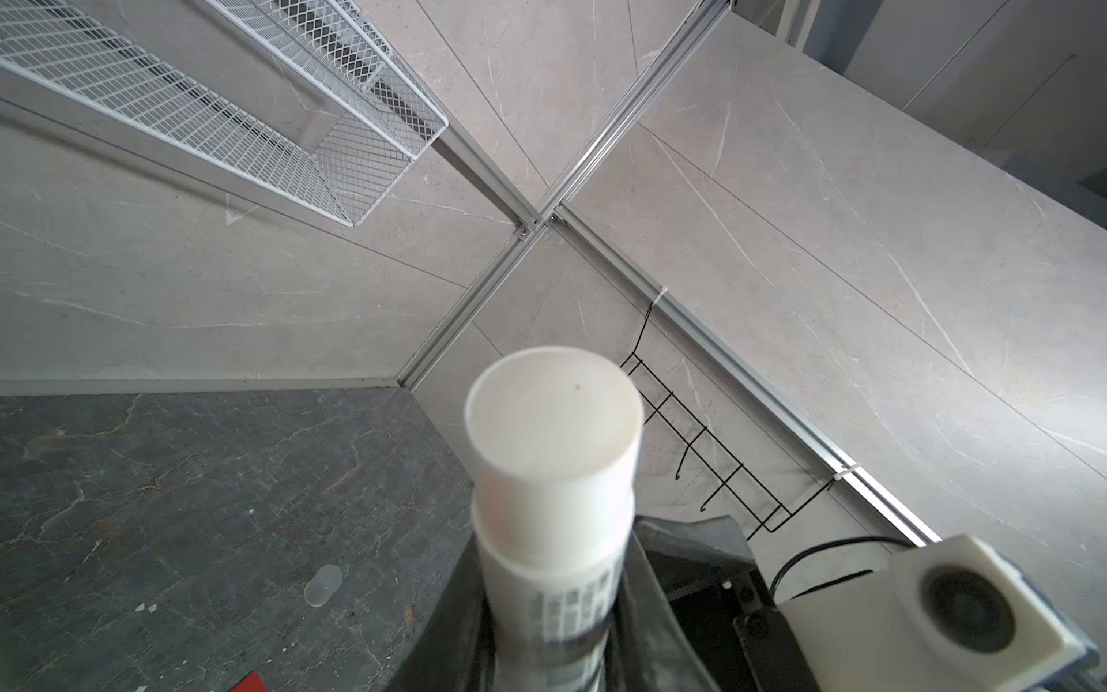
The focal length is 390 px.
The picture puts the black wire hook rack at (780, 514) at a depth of 24.1 in.
